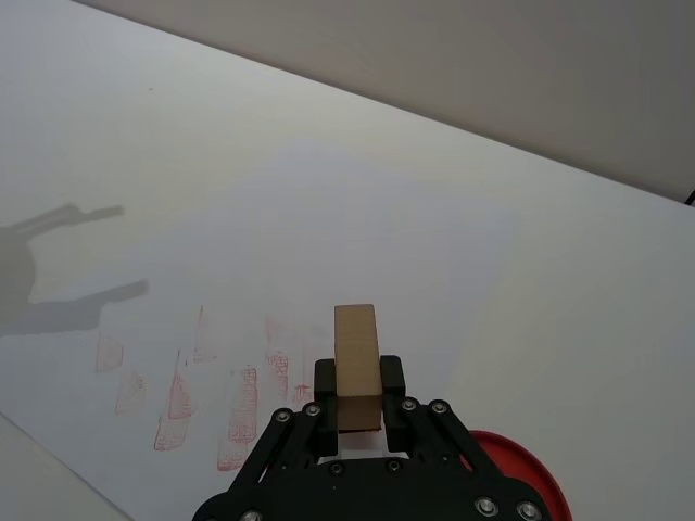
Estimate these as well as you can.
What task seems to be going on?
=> Stamping red marks on paper
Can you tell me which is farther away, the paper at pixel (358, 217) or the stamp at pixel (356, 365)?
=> paper
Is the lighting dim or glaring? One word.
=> Dim
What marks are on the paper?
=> Faint red, patchy prints
